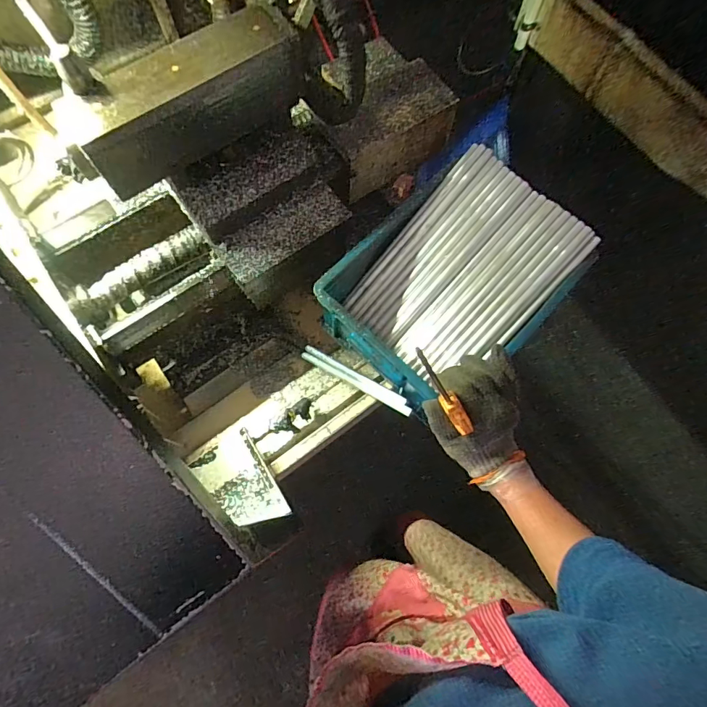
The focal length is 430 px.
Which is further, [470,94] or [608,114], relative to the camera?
[470,94]

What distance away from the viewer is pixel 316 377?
768 mm

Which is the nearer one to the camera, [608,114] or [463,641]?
[463,641]

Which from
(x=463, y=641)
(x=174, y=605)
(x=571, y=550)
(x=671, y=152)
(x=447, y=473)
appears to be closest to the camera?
(x=174, y=605)

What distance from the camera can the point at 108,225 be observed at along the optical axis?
2.234 ft

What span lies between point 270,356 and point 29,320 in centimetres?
62.6

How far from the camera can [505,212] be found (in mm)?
630

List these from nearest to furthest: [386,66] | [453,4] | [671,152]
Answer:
[386,66], [671,152], [453,4]

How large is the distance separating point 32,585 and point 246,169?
52.7 cm

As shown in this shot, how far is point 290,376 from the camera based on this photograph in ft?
2.54

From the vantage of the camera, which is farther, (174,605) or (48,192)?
(48,192)

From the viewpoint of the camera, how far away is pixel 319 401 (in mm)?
754

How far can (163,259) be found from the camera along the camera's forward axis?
0.69 metres

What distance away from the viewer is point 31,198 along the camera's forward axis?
33.49 inches

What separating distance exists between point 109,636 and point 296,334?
2.028 feet

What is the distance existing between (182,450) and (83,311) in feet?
0.88

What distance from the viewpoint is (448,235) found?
64.4 cm

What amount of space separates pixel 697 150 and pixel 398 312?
0.77 metres

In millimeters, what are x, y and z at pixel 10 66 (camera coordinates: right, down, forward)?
(-592, -495, 741)

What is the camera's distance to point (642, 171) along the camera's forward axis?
3.486ft

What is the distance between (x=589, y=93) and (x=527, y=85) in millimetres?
386

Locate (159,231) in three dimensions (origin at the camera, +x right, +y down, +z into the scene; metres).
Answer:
(-0.331, -0.209, 0.734)

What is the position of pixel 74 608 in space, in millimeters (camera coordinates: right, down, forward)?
(-137, 125, 211)
